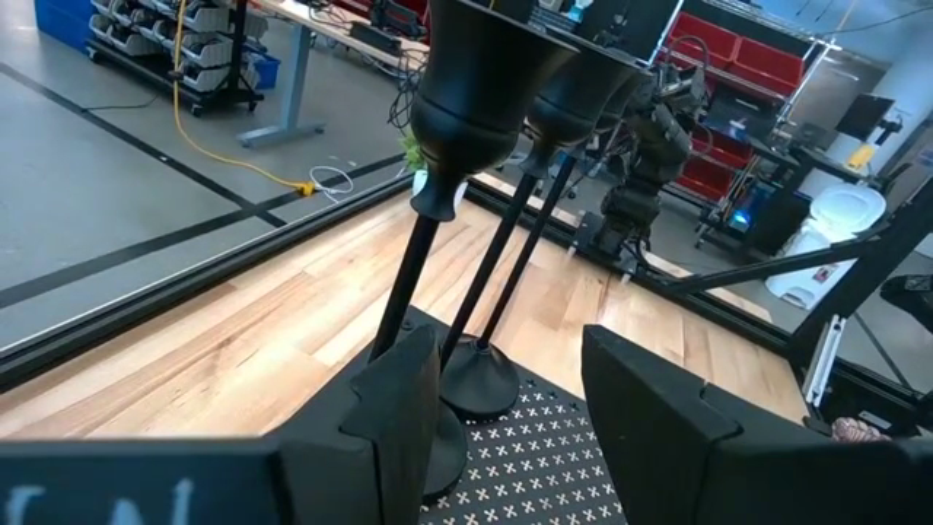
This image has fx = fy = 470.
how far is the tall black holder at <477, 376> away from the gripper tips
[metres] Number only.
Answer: 0.181
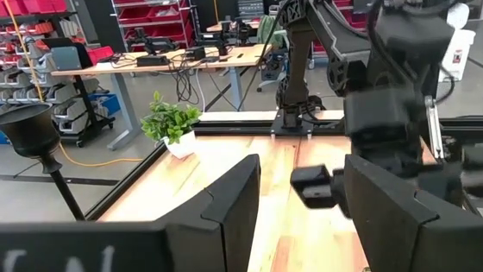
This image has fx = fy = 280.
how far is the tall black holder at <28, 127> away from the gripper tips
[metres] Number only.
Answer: 0.181
